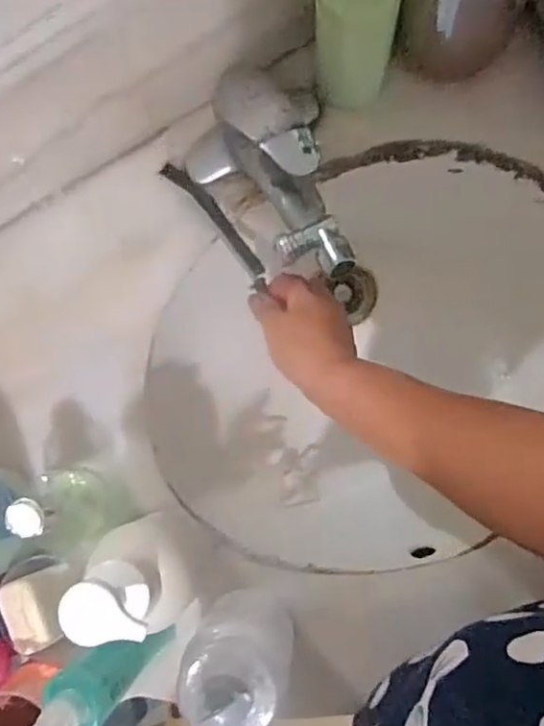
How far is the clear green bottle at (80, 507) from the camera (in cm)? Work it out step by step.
Opposite edges: (24, 550), (122, 482)
Real span ≈ 9.2 cm
Span in pixels = sqrt((122 - 24)^2 + (550 - 482)^2) = 119 px
Focal length ≈ 630 px
Distance = focal length * real span / span in pixels = 630 * 9.2 / 119 = 48.7 cm
